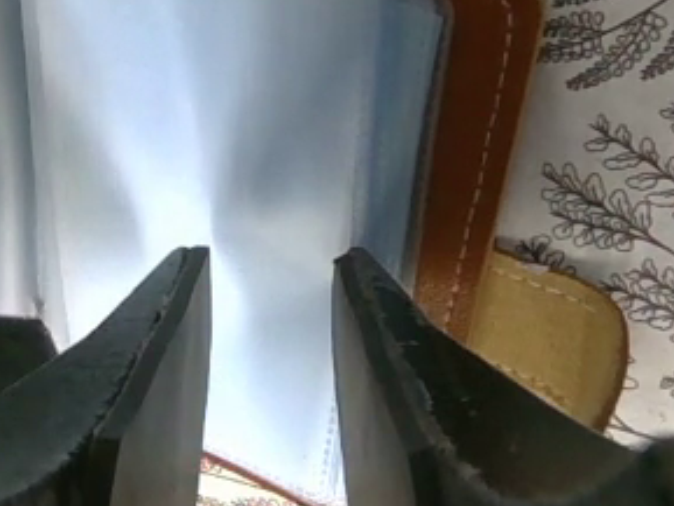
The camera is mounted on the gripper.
Tell me the distance from the viewpoint to pixel column 239, row 127. Answer in mm.
=> 147
distance from camera to pixel column 672, row 285? Answer in mm.
=> 138
How much distance separates the camera from pixel column 5, row 26? Answer in mm.
=> 159
Find the distance between pixel column 495, row 399 and the camera. Answer in mm.
=> 90
camera to pixel column 318, row 145 distance pls
Answer in mm.
=> 143
Find the distance between pixel column 378, row 173 and pixel column 672, row 285. Answer in mm.
=> 42
Find the distance between pixel column 318, row 425 and the camera. Answer in mm.
=> 170
Estimate the distance between the camera and pixel column 378, row 173. Answer in mm.
=> 141
